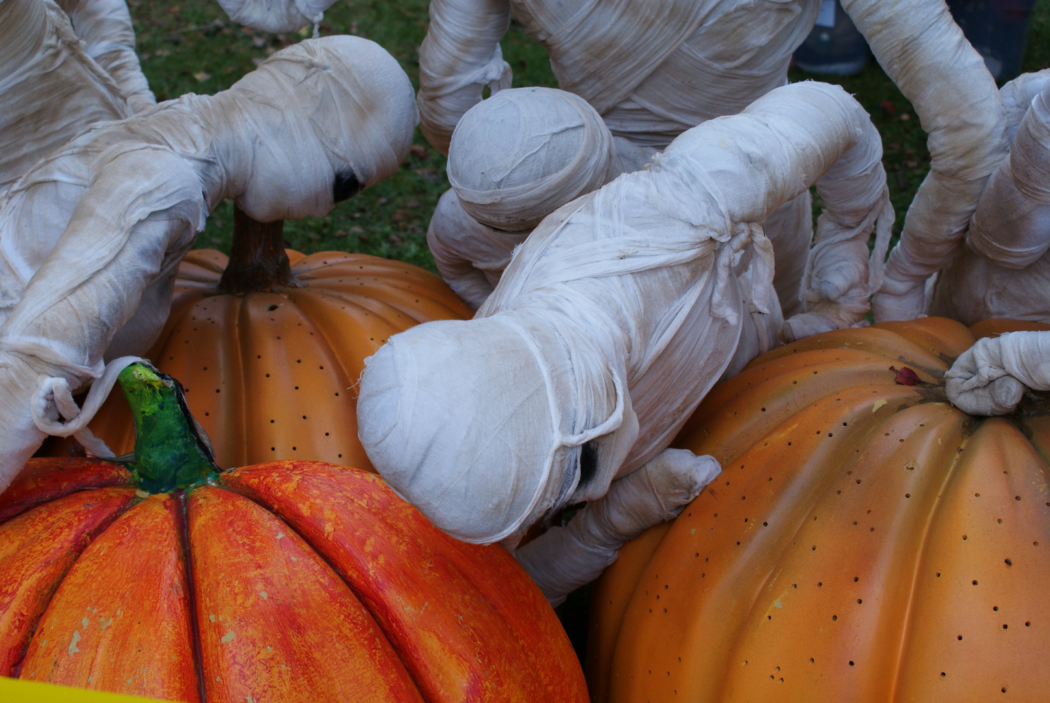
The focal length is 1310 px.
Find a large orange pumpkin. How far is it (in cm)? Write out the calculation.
Location: (282, 346)
Edges: (58, 450), (436, 277)
Span in pixels = sqrt((436 - 58)**2 + (450 - 277)**2) = 416 px
Physical span ~ 44.0 cm
Distance = focal length * physical span / span in pixels = 1310 * 44.0 / 416 = 138.6 cm
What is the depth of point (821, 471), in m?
1.16
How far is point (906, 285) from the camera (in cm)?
148.0
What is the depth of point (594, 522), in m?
1.25
